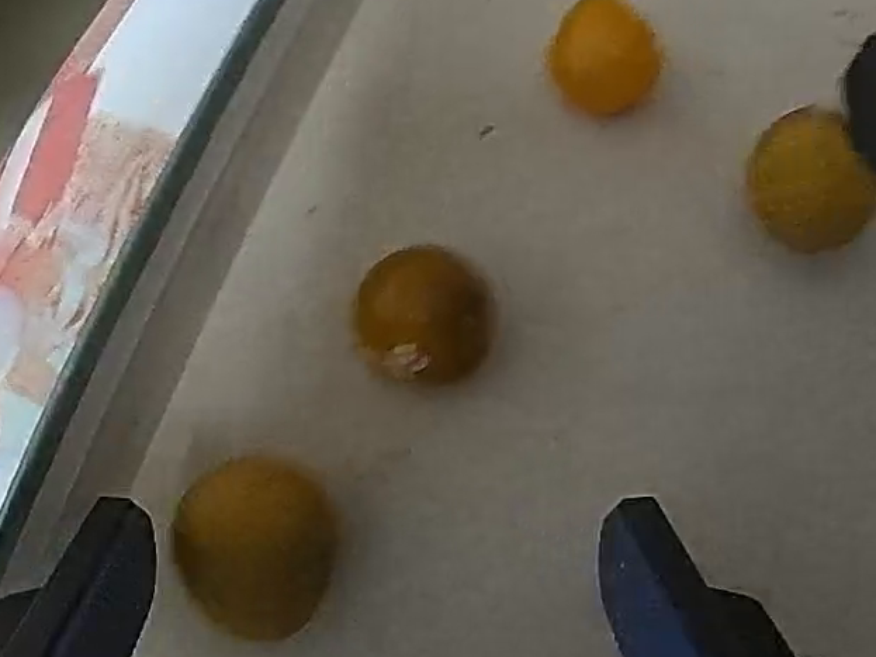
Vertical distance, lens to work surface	14.8 cm
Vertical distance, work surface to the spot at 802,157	2.8 cm
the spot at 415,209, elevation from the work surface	0.0 cm
